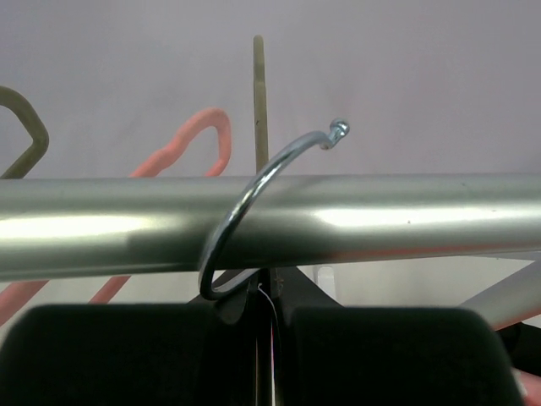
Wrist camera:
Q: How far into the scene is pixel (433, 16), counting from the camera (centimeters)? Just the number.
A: 30.4
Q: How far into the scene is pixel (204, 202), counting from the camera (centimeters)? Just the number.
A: 7.9
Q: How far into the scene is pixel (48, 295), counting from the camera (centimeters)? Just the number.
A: 51.4
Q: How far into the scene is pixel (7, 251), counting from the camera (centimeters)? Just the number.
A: 7.3
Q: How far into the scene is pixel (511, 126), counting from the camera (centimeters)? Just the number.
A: 41.1
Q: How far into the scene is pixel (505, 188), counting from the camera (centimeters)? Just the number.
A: 8.8
